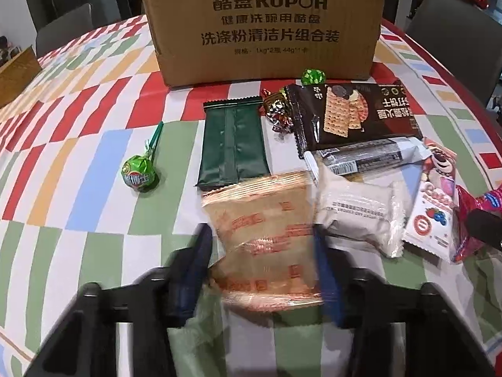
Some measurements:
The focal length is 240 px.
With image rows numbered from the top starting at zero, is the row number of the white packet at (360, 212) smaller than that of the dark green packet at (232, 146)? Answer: No.
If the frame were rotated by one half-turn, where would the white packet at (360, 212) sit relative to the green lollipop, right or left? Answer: Left.
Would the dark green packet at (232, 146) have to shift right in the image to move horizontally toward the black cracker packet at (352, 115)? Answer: Yes.
